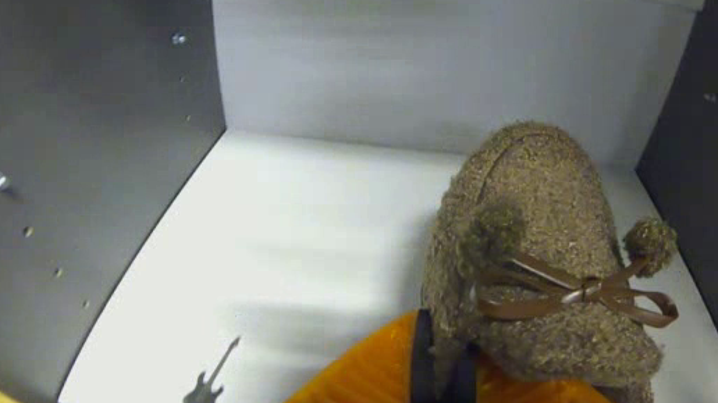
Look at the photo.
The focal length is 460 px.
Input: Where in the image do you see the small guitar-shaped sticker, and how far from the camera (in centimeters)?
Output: (203, 392), 19 centimetres
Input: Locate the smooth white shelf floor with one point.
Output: (267, 256)
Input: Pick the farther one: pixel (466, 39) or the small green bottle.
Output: I can't spot any small green bottle.
